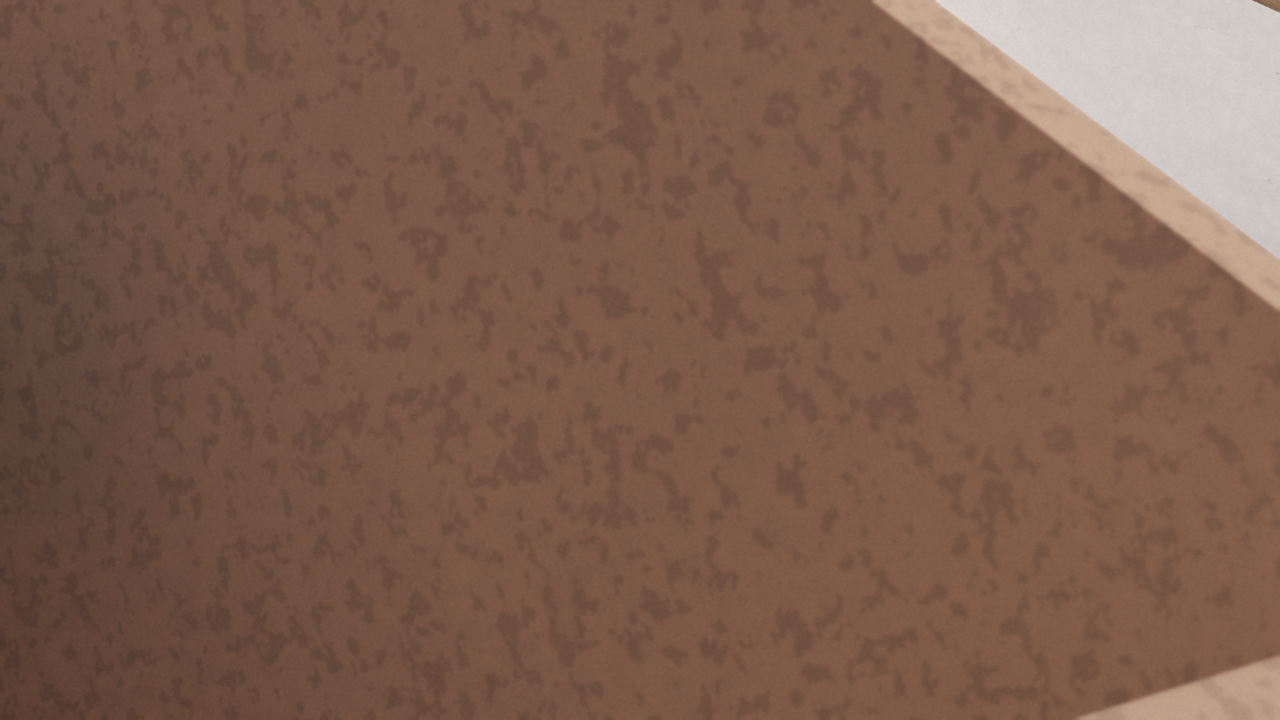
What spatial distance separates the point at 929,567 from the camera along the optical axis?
0.400 meters

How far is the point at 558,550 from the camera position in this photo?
436 mm

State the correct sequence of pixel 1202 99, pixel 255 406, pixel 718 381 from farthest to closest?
pixel 1202 99
pixel 255 406
pixel 718 381

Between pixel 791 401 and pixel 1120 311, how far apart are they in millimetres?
43

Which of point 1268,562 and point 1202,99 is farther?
point 1202,99

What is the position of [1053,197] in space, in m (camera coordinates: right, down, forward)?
(0.039, -0.015, 0.383)

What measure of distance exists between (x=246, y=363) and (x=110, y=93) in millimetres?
38

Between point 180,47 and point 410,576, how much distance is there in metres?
0.068

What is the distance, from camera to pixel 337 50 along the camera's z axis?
0.450m

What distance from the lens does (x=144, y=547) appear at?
19.10 inches

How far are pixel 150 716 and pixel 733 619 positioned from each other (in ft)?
0.324

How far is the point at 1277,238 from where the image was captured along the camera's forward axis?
81.6 cm

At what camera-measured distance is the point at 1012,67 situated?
394 mm

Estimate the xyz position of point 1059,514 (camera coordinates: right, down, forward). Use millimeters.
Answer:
(40, 15, 388)

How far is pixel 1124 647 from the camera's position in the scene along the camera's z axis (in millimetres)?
384

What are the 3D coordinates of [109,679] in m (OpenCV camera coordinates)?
(-0.064, 0.039, 0.493)

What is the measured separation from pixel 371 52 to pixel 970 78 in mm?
84

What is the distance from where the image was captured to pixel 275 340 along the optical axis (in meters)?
0.464

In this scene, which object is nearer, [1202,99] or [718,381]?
[718,381]

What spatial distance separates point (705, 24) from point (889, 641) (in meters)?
0.065

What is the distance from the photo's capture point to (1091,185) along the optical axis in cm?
38.0

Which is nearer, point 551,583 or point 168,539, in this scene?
point 551,583

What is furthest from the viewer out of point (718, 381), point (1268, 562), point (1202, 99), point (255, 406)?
point (1202, 99)
